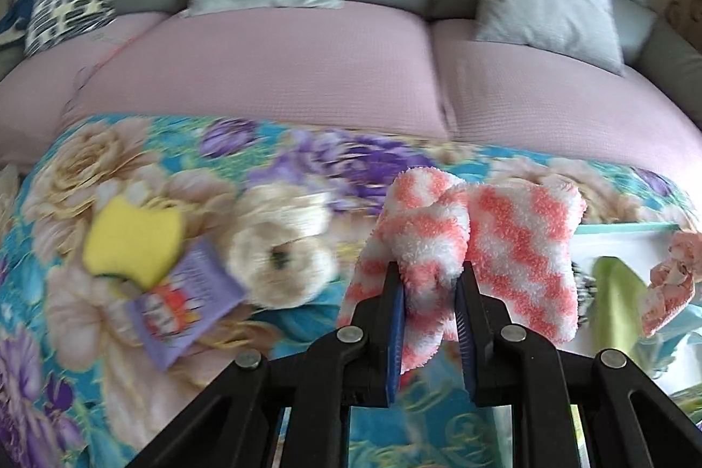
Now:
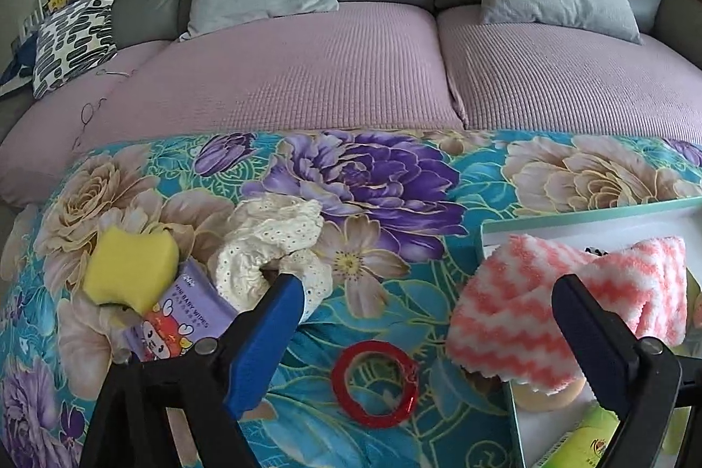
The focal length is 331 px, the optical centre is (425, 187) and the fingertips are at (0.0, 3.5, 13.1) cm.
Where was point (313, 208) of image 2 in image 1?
[324, 200]
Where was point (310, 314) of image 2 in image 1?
[313, 296]
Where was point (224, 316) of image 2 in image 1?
[231, 292]
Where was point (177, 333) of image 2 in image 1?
[184, 307]
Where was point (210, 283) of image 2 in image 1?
[219, 261]
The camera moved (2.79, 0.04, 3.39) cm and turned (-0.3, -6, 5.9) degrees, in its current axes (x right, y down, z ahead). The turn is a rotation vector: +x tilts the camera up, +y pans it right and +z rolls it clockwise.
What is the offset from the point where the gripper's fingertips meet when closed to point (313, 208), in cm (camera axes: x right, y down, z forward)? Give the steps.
Same point in image 1: (324, 200)
Lens distortion: small
With the camera's turn undone = (324, 200) rotated by (0.3, 6, -5.9) degrees = (363, 206)
Disparity in x = 363 - 313 = 50 px
Pixels from centre = 363 - 425 = -62 px
Depth = (focal length * move right - pixels from centre * move ahead) / disparity = (331 * 2.79 - (-62) * 3.39) / 50 = (923.49 - (-210.18)) / 50 = 1133.67 / 50 = 22.7 cm
Right of the camera ≈ -8.0 cm
Down from the camera ≈ 1.5 cm
Offset = (right, down, depth) - fingertips = (-8.0, 1.5, 22.7) - (0.0, 3.5, 13.1) = (-8.0, -2.0, 9.6) cm
Between the fingers? no
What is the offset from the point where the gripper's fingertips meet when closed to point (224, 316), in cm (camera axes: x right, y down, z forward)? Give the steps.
Same point in image 1: (231, 292)
Lens distortion: too large to triangulate
Estimated depth ≈ 18.3 cm
Right of the camera ≈ -13.7 cm
Down from the camera ≈ 8.8 cm
Offset = (right, down, depth) - fingertips = (-13.7, 8.8, 18.3) - (0.0, 3.5, 13.1) = (-13.7, 5.3, 5.2) cm
Between the fingers? no
